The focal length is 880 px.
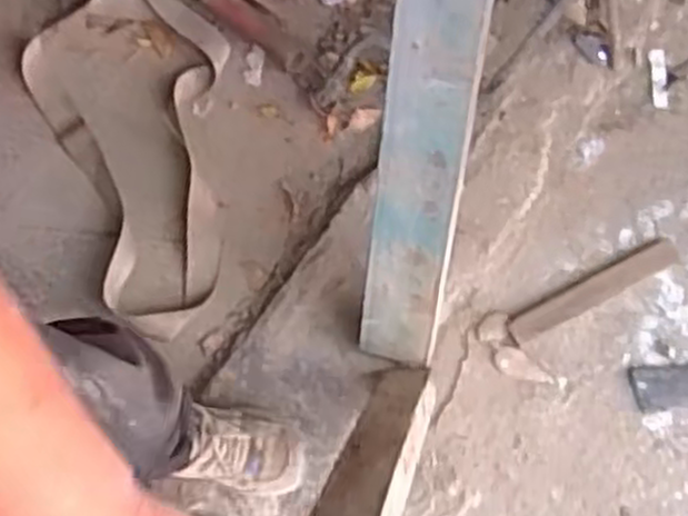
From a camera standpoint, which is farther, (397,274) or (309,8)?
(309,8)

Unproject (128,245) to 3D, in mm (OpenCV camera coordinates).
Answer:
(-312, -20, 1378)

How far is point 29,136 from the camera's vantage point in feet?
4.829

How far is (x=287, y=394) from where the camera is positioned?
4.148ft

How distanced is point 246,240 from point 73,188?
11.12 inches

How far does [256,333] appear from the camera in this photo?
1289mm

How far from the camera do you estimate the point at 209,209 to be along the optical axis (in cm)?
138.8

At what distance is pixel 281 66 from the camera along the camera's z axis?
1.403 m

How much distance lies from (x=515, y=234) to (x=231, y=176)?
44.8 centimetres

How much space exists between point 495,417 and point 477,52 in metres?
0.519

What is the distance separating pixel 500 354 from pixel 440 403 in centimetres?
10.7

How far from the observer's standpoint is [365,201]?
1327 millimetres

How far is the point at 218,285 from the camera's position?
134.8 cm

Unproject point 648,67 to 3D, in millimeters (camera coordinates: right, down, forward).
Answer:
(463, -292, 1280)

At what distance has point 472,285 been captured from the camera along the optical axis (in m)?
1.251

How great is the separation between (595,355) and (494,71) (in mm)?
460

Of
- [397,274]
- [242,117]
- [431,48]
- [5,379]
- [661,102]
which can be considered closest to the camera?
[5,379]

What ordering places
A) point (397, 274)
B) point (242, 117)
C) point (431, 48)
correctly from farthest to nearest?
point (242, 117) > point (397, 274) > point (431, 48)

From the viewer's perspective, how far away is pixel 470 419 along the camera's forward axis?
1202 millimetres

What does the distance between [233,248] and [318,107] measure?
254mm

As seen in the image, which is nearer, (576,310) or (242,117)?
(576,310)

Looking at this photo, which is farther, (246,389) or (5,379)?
(246,389)

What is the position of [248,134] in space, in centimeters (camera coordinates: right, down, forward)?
(-14.4, -19.3, 140.6)
